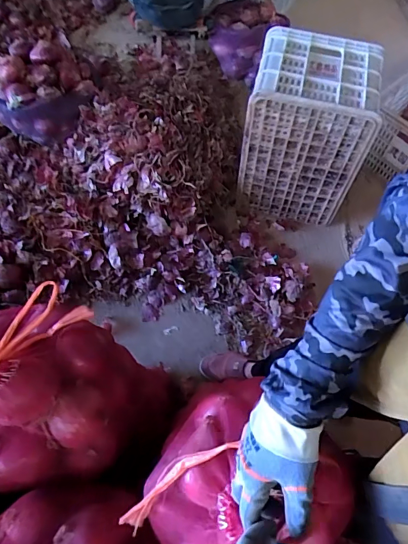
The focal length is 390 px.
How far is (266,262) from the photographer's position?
53.73 inches

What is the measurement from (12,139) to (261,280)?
116.7 cm

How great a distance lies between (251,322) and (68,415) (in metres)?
0.78

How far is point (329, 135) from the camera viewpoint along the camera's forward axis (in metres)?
1.07

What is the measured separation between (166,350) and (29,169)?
2.936 ft

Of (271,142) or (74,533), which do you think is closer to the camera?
(74,533)

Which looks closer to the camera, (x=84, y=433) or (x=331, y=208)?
(x=84, y=433)

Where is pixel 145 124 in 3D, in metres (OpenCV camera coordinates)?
(-0.202, -0.515, 1.373)

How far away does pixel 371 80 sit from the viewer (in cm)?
103.9

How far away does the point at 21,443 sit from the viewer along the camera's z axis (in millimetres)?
556

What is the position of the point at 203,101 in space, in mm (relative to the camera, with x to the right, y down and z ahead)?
(1, -740, 1687)

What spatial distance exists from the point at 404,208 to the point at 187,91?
1.57m

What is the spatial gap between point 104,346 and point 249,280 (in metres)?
0.78

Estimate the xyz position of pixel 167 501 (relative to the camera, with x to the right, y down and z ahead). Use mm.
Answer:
(-46, 297, 513)

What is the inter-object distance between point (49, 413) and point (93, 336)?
12.0cm

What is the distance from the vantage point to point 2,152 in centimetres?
160.8

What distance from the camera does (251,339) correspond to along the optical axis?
122.6 centimetres

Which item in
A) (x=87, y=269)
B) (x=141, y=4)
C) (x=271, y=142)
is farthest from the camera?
(x=141, y=4)

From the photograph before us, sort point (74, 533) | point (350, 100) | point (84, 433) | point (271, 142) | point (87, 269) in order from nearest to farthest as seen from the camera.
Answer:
point (74, 533) < point (84, 433) < point (350, 100) < point (271, 142) < point (87, 269)

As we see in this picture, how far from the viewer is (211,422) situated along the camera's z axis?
54.3cm

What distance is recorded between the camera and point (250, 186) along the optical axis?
1.36 meters

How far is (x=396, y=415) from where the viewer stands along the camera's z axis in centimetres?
34.5

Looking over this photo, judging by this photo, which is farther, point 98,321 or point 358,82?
point 98,321
